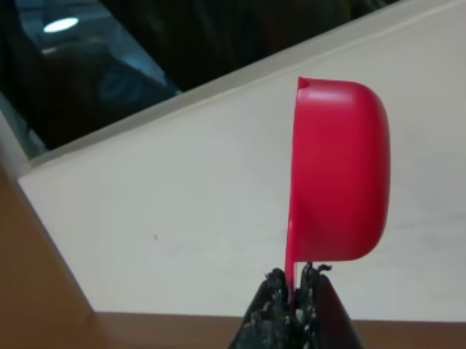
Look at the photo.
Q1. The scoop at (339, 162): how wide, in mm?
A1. 23 mm.

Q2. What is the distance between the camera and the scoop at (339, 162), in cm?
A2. 9.5 cm.

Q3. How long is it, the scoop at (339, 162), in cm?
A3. 4.4 cm.

